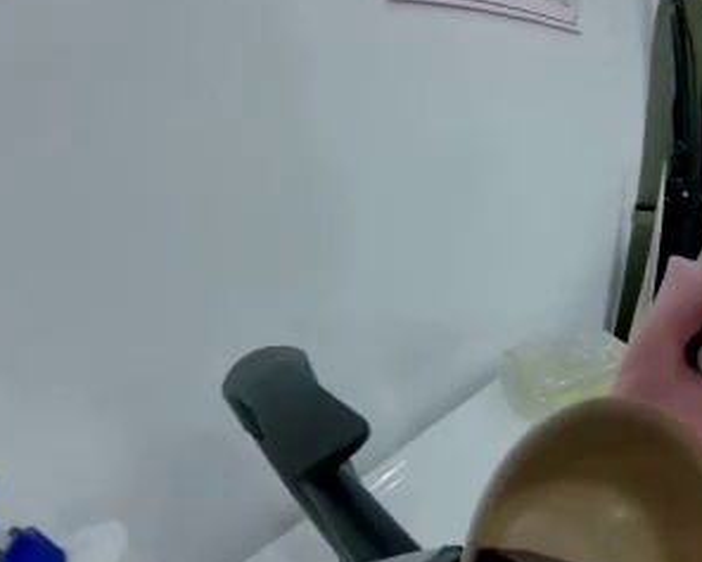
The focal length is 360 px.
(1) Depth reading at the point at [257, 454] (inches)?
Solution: 11 in
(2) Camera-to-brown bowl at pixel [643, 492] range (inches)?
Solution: 3 in
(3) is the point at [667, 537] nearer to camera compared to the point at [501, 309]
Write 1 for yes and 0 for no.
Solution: 1
